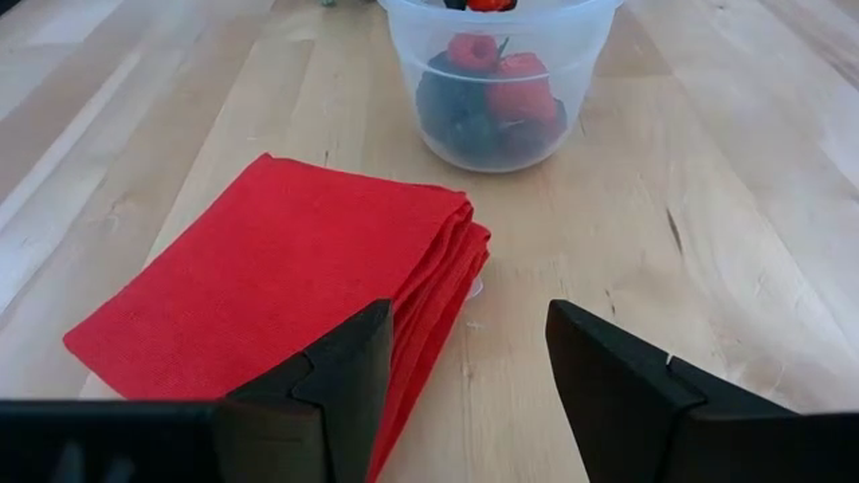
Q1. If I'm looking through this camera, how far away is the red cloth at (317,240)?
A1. 6.1 inches

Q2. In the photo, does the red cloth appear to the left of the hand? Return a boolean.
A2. true

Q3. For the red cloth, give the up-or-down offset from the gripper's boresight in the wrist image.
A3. up 0.2 inches

